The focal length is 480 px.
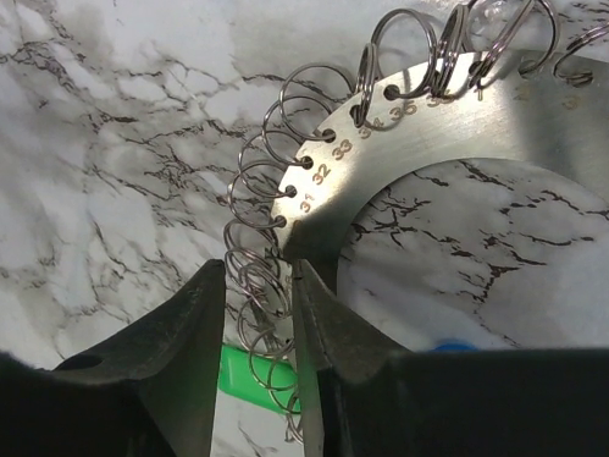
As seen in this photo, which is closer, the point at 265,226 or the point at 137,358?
the point at 137,358

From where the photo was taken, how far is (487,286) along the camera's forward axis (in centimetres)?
14.2

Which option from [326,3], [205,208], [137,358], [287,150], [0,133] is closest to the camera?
[137,358]

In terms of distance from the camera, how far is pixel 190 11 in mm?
158

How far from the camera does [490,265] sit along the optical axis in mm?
140

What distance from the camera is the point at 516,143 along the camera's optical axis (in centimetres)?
12.6

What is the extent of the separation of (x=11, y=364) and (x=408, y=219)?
12.3cm

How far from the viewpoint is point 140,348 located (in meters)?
0.080

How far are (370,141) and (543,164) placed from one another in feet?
0.151

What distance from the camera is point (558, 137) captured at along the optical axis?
0.121 m

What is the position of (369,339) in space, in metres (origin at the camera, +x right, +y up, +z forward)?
(0.011, -0.019, 0.086)

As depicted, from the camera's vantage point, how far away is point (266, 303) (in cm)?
18.1

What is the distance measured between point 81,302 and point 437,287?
0.181 metres

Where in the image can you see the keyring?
[470, 117]

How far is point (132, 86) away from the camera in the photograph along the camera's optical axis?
0.180 metres

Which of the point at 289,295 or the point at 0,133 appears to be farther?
the point at 0,133

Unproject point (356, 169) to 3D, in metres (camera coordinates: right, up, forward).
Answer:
(0.016, 0.018, 0.147)

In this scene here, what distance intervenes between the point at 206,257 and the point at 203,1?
0.308 feet
